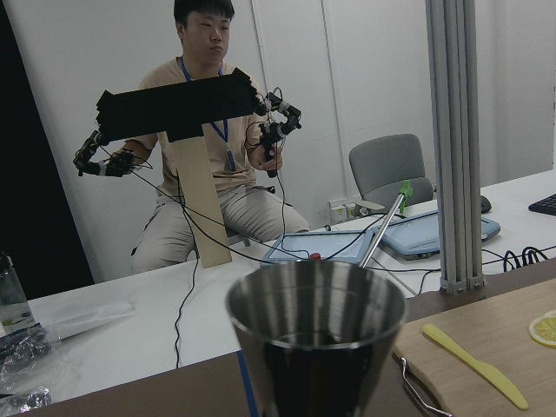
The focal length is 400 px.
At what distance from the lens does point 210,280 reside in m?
1.157

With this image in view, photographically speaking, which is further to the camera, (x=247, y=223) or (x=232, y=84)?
(x=247, y=223)

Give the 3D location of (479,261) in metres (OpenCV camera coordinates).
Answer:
(0.336, 0.084, 0.674)

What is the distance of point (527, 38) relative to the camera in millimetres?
2202

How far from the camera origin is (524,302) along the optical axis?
0.609m

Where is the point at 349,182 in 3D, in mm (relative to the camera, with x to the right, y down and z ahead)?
(483, -190, 2743)

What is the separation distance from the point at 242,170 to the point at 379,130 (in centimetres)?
137.6

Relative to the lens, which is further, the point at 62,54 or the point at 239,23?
the point at 239,23

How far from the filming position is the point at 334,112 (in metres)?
2.592

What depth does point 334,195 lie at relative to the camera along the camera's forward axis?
274.3 centimetres

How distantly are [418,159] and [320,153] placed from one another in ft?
2.215

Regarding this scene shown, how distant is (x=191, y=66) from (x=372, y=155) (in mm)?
1030

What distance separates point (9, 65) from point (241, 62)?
1193 mm

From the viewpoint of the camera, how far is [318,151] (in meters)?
2.634

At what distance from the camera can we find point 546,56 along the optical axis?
6.973ft

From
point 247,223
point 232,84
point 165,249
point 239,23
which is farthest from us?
point 239,23

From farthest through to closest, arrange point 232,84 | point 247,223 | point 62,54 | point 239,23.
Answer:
point 239,23, point 62,54, point 247,223, point 232,84

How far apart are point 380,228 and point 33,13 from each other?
208.2cm

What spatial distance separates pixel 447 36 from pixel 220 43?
3.149 ft

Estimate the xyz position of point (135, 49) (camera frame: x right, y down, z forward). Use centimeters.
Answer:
(-79.1, -88.8, 222.6)

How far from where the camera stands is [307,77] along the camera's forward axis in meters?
2.491

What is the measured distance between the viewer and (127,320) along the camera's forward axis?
1020mm
